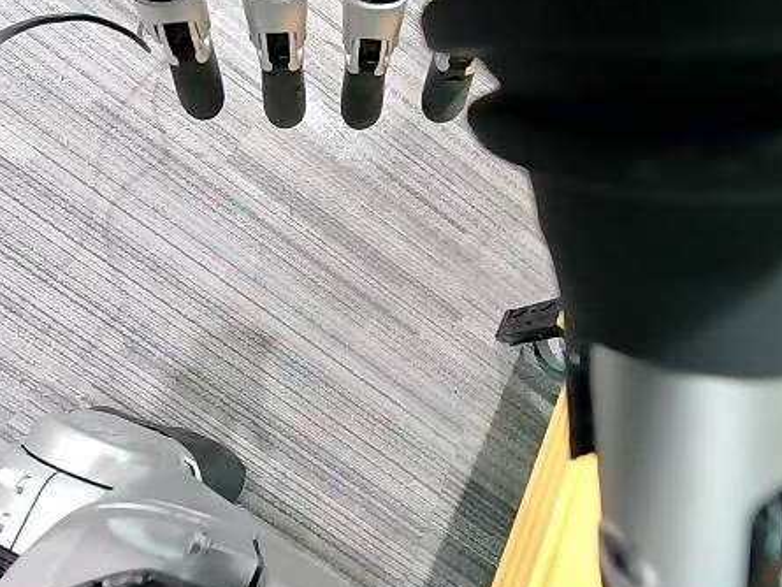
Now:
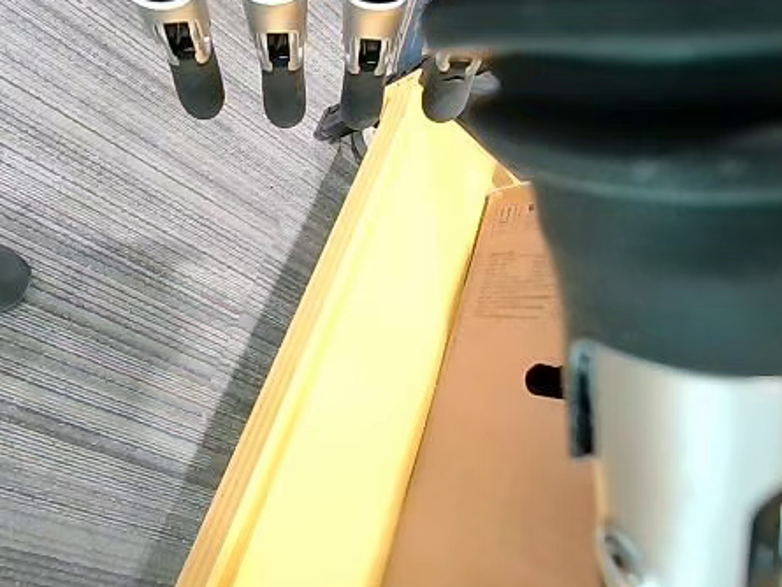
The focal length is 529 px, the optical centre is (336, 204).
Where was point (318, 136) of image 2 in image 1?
[500, 339]
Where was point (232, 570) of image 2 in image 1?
out of view
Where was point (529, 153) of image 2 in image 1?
on the gripper
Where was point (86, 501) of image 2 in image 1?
out of view
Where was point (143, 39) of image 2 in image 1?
[347, 254]
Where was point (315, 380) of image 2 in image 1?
out of view
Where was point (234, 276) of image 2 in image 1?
[420, 490]
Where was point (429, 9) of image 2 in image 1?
on the gripper
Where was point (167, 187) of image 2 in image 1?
[362, 393]
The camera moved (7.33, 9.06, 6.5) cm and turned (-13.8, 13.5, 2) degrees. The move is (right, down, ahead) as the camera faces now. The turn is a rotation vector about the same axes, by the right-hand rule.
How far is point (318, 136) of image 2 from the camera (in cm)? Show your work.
Match in image 1: (500, 339)
Lens distortion: small
Corrected for the turn = (500, 339) rotated by (13.8, -13.5, -2) degrees = (369, 202)
Parallax in y = 202 − 136 = 66 px
Pixels from centre = 202 − 204 = -2 px
Depth = (focal length × move down − pixels from centre × move ahead) ÷ parallax = (529 × 9.06 − (-2) × 6.5) ÷ 66 = (4792.74 − (-13)) ÷ 66 = 4805.74 ÷ 66 = 72.8 cm
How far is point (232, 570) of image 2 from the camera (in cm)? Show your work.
Match in image 1: out of view, so can't triangulate
Estimated depth ≈ 38.9 cm
